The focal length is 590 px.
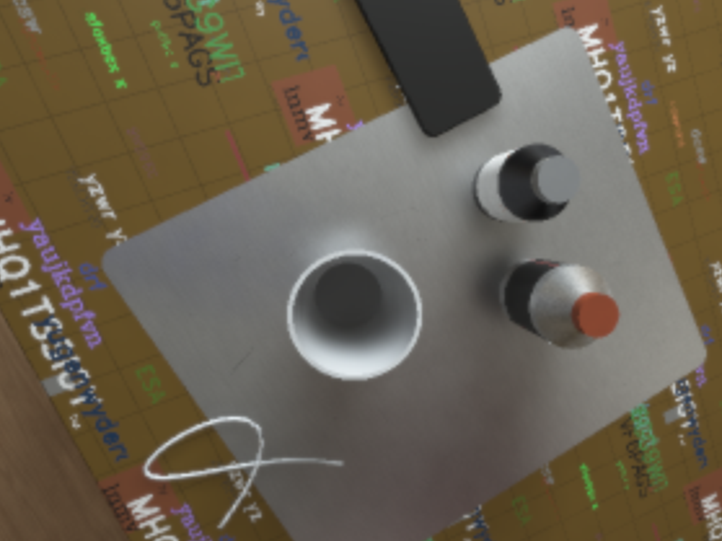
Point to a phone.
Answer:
(417, 22)

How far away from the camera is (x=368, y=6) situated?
46.8 cm

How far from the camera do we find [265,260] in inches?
19.14

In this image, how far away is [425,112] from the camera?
1.561ft

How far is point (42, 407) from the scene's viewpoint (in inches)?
42.97

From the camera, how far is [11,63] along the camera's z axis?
469 millimetres

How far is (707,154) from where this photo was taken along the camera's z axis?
1.639 ft

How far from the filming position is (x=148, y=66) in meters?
0.473

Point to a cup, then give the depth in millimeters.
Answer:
[355,314], 489 millimeters

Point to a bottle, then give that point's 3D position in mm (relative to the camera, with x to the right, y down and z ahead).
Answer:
[560,301], at (142, 22, 392)
